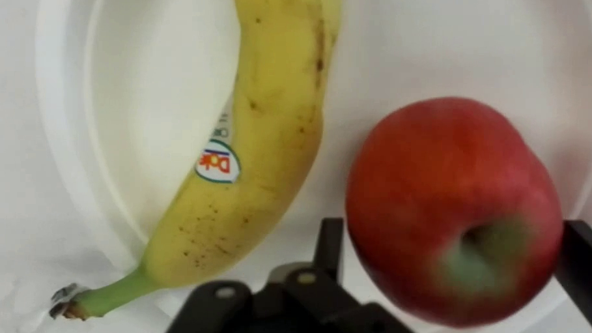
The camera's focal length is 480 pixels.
> How far into the scene is the red apple at (443, 159), counting from the camera? I need it in cm. Return JSON.
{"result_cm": 13.6}
> Now find how far the yellow banana at (281, 106) is from the red apple at (443, 159). I need it in cm. Return JSON.
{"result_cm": 5.7}
> will need to grip the red apple at (443, 159), how wide is it
I need it in cm. Return JSON.
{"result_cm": 6.2}
